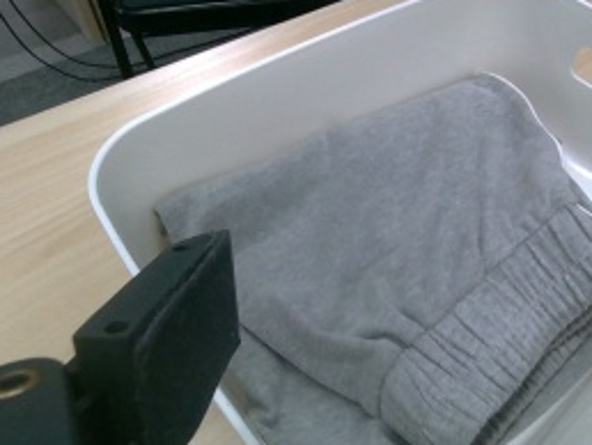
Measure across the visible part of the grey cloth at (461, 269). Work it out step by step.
Actual span ≈ 17.7 cm
Opposite edges: (236, 369), (586, 214)
Span in pixels = √((586 − 236)² + (369 − 214)²) = 383 px
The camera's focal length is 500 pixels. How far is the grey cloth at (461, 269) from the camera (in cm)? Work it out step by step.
Distance from the camera = focal length × actual span / span in pixels = 500 × 17.7 / 383 = 23.1 cm
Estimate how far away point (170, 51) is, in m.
1.376
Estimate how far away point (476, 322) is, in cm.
21.8
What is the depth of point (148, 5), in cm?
84.5
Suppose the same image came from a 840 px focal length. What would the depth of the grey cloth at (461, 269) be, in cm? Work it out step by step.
Distance from the camera = focal length × actual span / span in pixels = 840 × 17.7 / 383 = 38.8 cm
